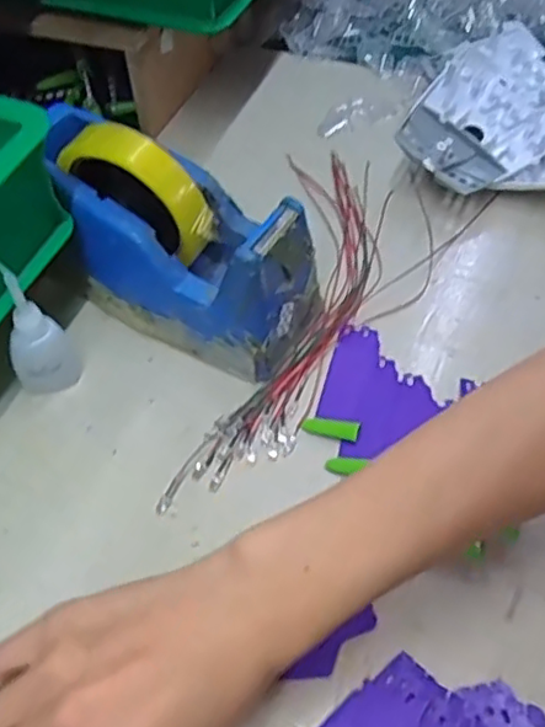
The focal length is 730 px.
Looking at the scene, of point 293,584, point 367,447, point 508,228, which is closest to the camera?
point 293,584

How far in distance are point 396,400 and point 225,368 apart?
0.100 metres

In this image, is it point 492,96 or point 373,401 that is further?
point 492,96

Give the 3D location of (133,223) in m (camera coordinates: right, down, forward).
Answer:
(-0.078, -0.079, 0.398)

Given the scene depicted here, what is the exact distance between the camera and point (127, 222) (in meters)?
0.398

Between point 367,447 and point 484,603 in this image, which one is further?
point 367,447

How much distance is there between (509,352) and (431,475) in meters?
0.171

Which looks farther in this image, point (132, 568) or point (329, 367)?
point (329, 367)

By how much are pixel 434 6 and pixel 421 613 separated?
509mm

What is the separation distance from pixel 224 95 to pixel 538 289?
0.331 meters

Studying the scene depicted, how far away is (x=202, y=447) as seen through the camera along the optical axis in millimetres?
404

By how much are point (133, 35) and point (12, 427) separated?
0.942 feet

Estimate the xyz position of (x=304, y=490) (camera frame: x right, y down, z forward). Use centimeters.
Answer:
(1.6, 6.6, 39.2)

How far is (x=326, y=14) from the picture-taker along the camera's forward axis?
0.630 meters

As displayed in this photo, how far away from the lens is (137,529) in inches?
15.09

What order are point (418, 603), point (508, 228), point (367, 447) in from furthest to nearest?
point (508, 228), point (367, 447), point (418, 603)

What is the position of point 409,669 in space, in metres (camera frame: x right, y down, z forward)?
(0.059, 0.134, 0.339)

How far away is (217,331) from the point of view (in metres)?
0.415

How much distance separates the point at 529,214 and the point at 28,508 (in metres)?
0.369

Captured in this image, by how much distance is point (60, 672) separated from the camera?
0.868 ft

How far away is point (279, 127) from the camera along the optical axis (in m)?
0.564

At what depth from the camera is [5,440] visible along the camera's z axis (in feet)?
1.351

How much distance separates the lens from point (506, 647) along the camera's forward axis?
0.351m
